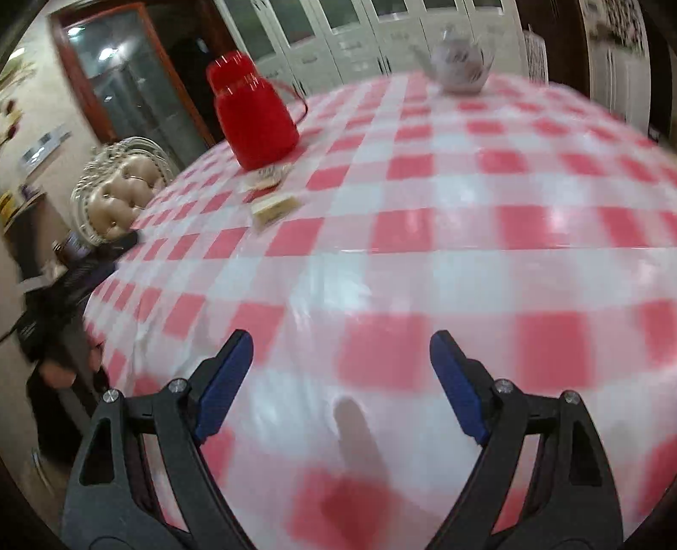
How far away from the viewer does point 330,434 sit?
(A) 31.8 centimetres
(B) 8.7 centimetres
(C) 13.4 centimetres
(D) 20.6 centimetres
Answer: C
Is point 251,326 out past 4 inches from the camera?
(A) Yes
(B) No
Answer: A
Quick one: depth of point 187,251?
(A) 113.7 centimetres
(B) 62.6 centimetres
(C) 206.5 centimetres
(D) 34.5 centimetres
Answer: D
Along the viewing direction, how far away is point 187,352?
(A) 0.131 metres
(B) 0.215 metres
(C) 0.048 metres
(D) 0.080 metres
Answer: B
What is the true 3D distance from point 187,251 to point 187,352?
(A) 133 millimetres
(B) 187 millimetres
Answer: B
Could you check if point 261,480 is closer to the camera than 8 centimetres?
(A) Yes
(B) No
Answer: B
